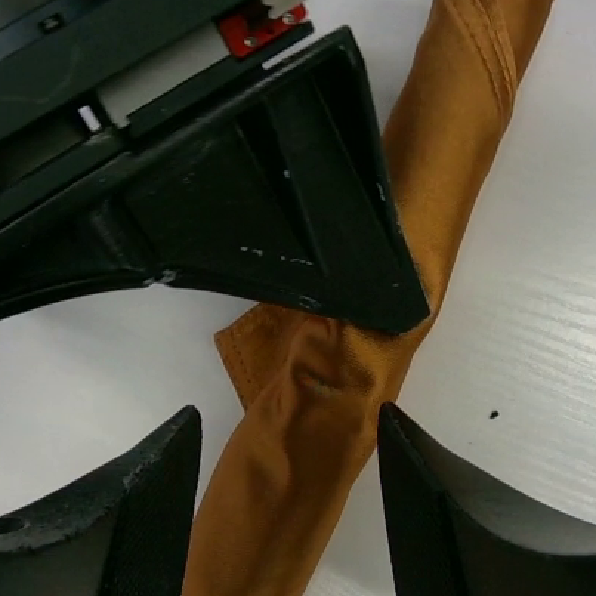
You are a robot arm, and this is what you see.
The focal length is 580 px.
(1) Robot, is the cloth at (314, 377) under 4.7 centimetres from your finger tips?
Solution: yes
